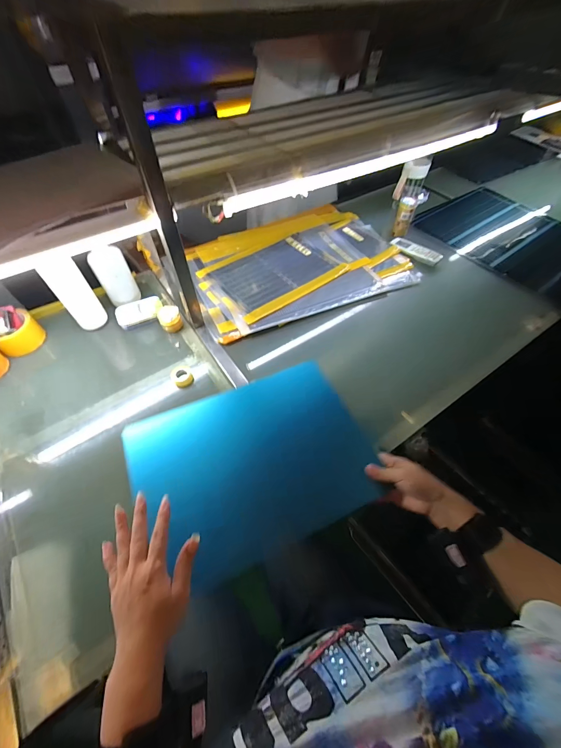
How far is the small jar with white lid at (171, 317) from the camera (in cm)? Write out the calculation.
Edges: (170, 305), (170, 333)
Actual size ≈ 7.1 cm
Size in the image = 333 - 305 = 28 px
Focal length ≈ 300 px
Distance from the camera = focal length · actual size / size in the image = 300 · 7.1 / 28 = 76.1 cm
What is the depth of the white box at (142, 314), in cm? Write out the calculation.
Edges: (116, 320), (162, 304)
Actual size ≈ 12.7 cm
Size in the image = √((162 - 116)² + (320 - 304)²) = 49 px
Distance from the camera = focal length · actual size / size in the image = 300 · 12.7 / 49 = 77.8 cm
